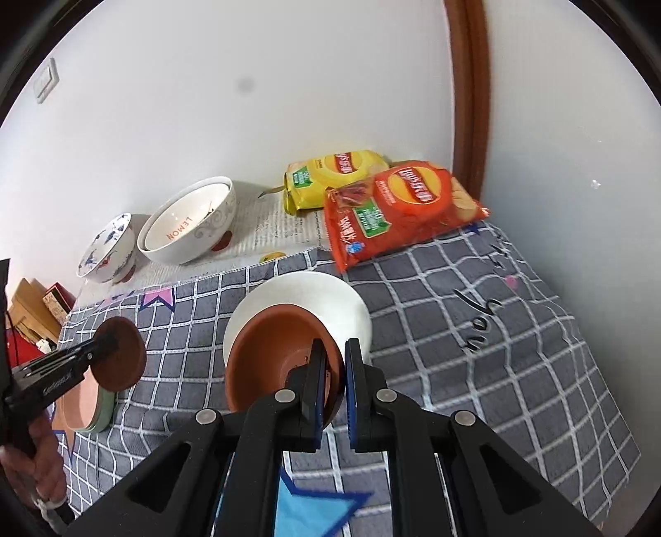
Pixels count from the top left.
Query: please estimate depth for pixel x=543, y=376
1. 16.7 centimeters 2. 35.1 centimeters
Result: 1. 16.7 centimeters
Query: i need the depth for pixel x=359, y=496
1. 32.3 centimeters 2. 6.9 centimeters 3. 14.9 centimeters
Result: 3. 14.9 centimeters
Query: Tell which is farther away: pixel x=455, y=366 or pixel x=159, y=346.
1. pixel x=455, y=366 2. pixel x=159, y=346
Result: 2. pixel x=159, y=346
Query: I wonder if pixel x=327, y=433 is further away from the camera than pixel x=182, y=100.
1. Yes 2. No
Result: 2. No
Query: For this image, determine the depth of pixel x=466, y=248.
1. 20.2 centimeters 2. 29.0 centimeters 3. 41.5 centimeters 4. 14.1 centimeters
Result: 2. 29.0 centimeters
